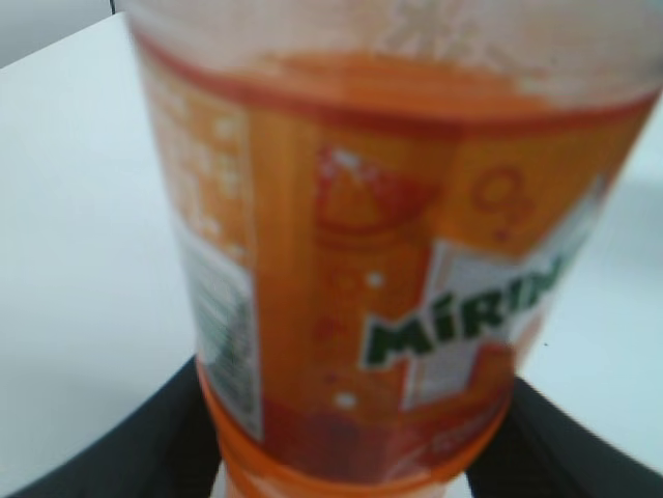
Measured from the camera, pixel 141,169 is 314 mm away.
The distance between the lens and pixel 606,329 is 234 mm.
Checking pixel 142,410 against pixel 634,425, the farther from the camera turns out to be pixel 634,425.
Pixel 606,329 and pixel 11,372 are 250 mm apart.
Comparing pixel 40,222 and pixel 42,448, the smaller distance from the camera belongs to pixel 42,448.
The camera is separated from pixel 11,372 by 196 mm.
